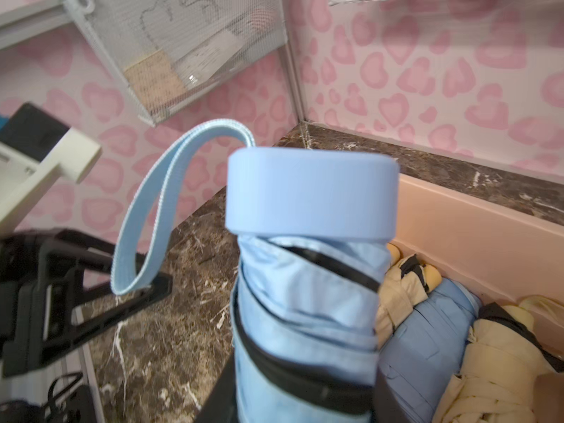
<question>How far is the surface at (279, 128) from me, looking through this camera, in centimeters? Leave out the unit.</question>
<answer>74.4</answer>
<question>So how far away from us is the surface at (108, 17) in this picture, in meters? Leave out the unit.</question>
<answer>0.322</answer>
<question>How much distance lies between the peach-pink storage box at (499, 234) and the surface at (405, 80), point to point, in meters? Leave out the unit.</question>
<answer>0.380</answer>
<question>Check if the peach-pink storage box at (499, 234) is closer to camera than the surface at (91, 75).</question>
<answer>yep</answer>
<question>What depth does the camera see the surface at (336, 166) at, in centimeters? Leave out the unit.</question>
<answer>5.4</answer>
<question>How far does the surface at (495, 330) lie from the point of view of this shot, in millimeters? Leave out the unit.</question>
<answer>233</answer>
